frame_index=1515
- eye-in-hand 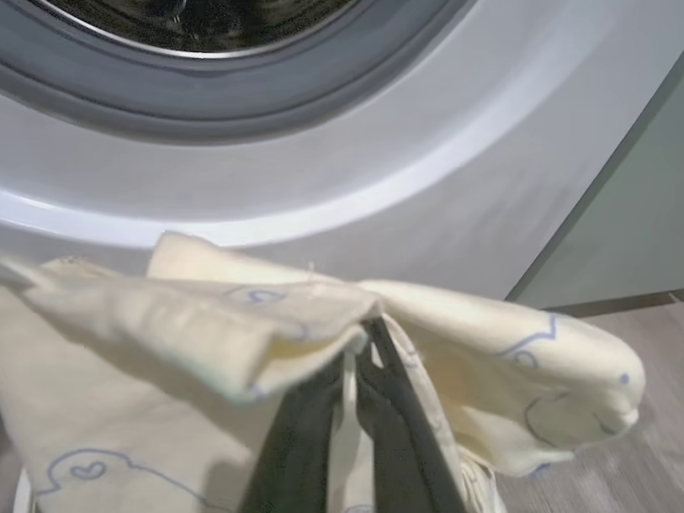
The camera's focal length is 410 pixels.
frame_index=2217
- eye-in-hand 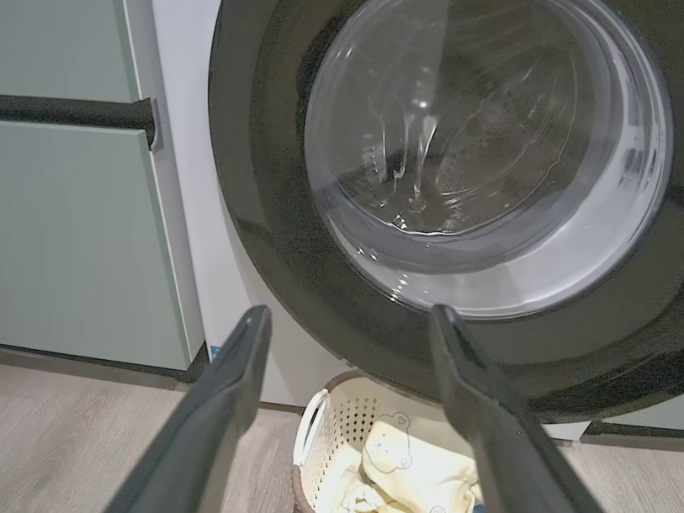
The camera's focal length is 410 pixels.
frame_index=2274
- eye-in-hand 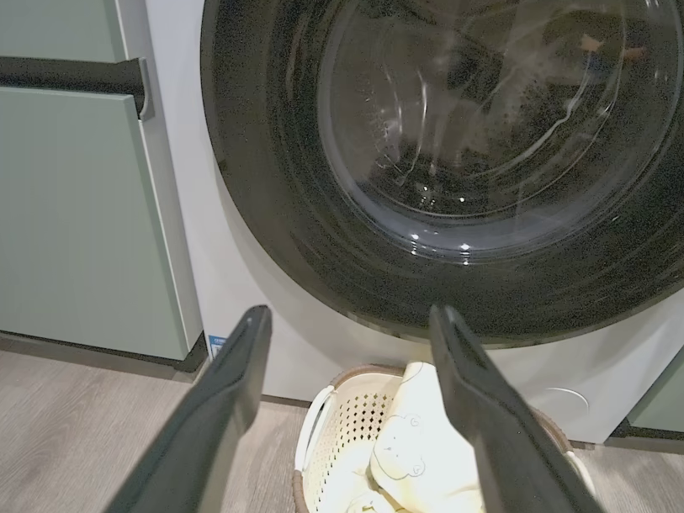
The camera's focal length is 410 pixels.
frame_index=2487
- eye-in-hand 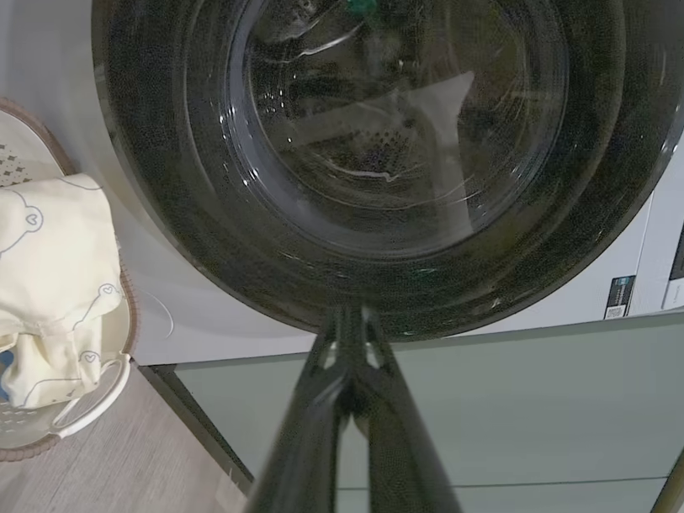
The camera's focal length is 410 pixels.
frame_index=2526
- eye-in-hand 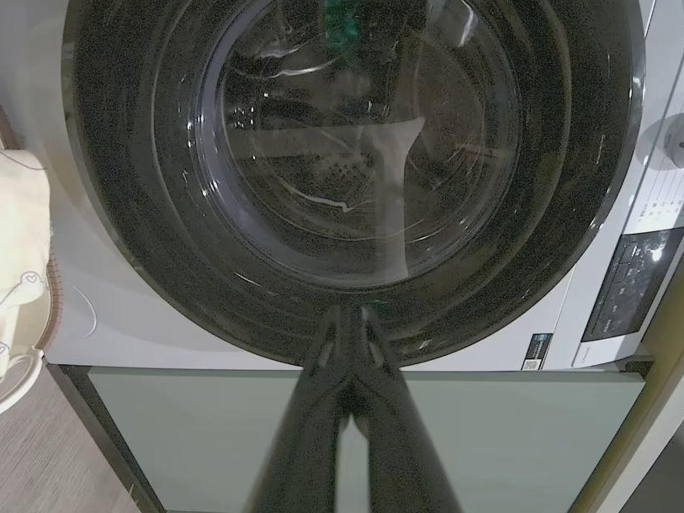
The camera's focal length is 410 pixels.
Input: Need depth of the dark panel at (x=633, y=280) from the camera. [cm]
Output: Estimated at 44.2 cm.
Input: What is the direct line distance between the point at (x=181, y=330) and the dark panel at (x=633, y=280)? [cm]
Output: Close to 55.4 cm.
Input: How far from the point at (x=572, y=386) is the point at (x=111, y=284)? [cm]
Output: 61.0 cm or so.
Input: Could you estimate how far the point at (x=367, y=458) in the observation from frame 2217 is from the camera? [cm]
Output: I'd estimate 52.6 cm.
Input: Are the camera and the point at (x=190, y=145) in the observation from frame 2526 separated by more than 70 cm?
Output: No.
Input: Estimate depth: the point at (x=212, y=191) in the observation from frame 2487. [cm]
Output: Roughly 41.8 cm from the viewpoint.
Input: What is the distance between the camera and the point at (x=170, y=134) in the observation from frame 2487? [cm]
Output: Roughly 38.3 cm from the viewpoint.
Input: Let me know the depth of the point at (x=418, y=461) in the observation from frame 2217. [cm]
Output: I'd say 49.1 cm.
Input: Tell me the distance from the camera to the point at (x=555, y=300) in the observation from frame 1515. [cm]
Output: Depth: 49.5 cm.
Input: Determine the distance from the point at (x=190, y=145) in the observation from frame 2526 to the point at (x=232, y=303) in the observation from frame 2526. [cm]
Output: That's roughly 16.7 cm.
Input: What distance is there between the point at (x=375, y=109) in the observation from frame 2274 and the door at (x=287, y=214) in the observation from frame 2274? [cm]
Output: 13.4 cm or so.
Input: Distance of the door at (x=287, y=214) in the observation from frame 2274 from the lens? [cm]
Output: About 41.1 cm from the camera.
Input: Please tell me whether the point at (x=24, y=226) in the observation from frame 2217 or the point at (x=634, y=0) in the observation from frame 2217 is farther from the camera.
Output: The point at (x=24, y=226) in the observation from frame 2217 is more distant.
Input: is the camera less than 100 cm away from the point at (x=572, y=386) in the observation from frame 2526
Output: Yes.
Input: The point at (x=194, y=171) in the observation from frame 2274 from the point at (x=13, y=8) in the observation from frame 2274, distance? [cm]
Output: Straight line: 21.1 cm.
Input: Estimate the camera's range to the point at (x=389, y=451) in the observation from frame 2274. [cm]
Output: Close to 47.2 cm.
